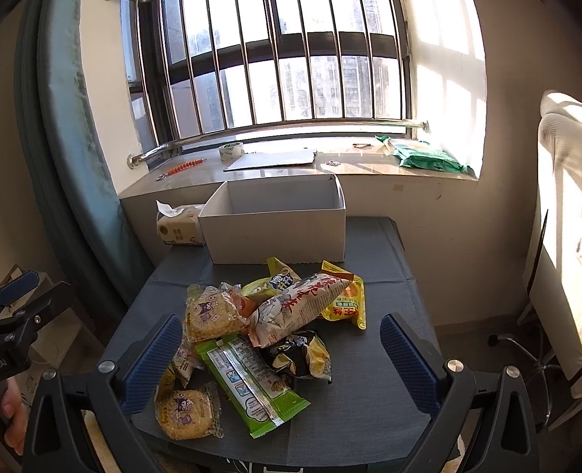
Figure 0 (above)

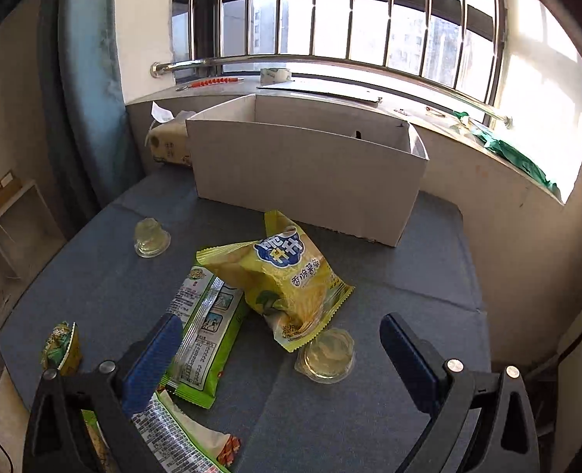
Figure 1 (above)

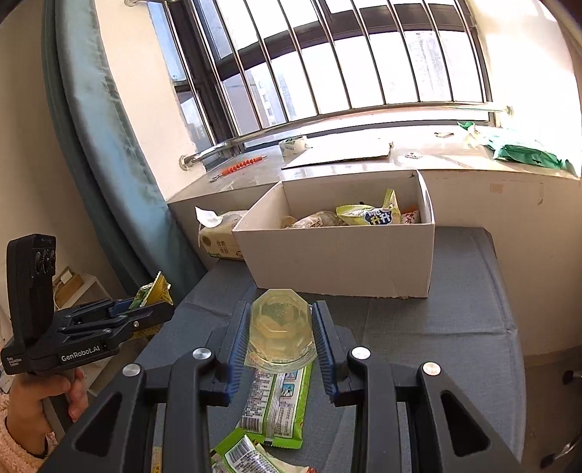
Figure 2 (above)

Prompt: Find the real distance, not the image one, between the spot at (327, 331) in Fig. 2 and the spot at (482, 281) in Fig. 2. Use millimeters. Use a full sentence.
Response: Between the spot at (327, 331) in Fig. 2 and the spot at (482, 281) in Fig. 2, the distance is 337 mm.

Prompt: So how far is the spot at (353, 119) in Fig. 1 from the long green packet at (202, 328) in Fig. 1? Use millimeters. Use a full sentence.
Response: The Euclidean distance from the spot at (353, 119) in Fig. 1 to the long green packet at (202, 328) in Fig. 1 measures 387 mm.

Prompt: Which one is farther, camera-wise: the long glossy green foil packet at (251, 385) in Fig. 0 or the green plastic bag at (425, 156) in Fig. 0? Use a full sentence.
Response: Of the long glossy green foil packet at (251, 385) in Fig. 0 and the green plastic bag at (425, 156) in Fig. 0, the one sitting further away is the green plastic bag.

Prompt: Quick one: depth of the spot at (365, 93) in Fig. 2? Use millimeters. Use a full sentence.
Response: The image puts the spot at (365, 93) in Fig. 2 at a depth of 706 mm.

